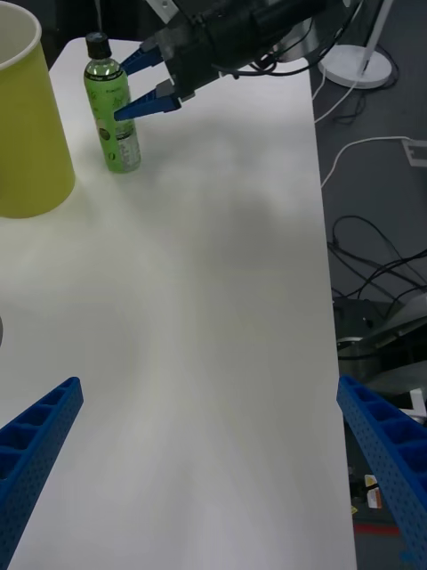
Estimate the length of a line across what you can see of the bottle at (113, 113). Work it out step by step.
Real size ≈ 20.0 cm
Endpoints: (94, 33), (128, 171)
Size in the image = √((128 − 94)² + (171 − 33)²) = 142 px
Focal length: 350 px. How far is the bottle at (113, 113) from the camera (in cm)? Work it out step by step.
Depth = focal length × real size / size in the image = 350 × 20.0 / 142 = 49.3 cm
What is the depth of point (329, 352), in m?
0.44
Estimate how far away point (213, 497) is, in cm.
35.7
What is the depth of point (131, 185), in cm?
58.7
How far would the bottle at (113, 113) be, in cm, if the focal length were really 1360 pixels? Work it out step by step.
Depth = focal length × real size / size in the image = 1360 × 20.0 / 142 = 191.5 cm
